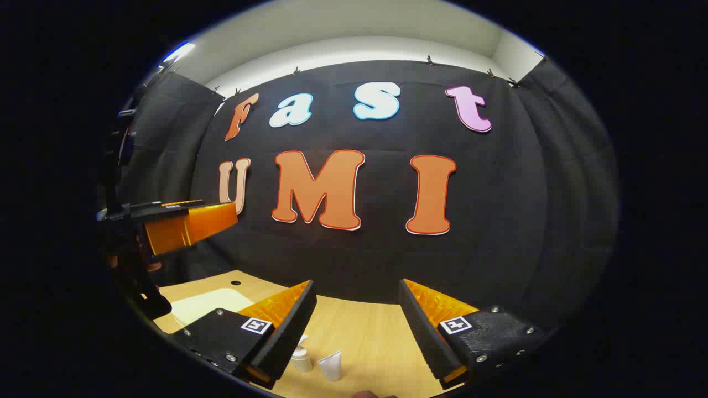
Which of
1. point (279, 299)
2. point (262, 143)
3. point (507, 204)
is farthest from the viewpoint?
point (262, 143)

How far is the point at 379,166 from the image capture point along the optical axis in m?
0.580

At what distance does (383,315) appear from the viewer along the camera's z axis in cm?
55.1

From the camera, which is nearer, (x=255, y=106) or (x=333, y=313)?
(x=333, y=313)

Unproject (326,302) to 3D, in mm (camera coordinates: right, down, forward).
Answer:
(-129, 464, 629)

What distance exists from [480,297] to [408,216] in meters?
0.540

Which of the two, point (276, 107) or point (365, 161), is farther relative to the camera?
point (276, 107)

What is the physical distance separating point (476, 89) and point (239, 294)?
143.5 centimetres

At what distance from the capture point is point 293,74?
2.275ft

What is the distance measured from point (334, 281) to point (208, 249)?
2.692 feet

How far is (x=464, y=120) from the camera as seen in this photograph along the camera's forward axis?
1.680 ft

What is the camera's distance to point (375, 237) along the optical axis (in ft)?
1.927

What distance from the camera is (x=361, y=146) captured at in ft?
1.952

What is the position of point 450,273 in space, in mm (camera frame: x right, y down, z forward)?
(347, 295, 547)

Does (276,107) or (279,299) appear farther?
(276,107)

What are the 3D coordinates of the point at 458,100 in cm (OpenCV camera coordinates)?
(40.8, -47.0, 51.0)

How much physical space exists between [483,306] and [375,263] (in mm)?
576

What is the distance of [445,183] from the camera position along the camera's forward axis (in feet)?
1.770

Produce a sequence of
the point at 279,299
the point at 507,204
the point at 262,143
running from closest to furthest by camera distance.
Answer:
1. the point at 279,299
2. the point at 507,204
3. the point at 262,143

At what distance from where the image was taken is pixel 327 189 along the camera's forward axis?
60.8cm

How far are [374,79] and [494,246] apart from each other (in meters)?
0.921

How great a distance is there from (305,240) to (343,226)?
0.556ft

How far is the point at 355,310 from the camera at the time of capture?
1.915ft
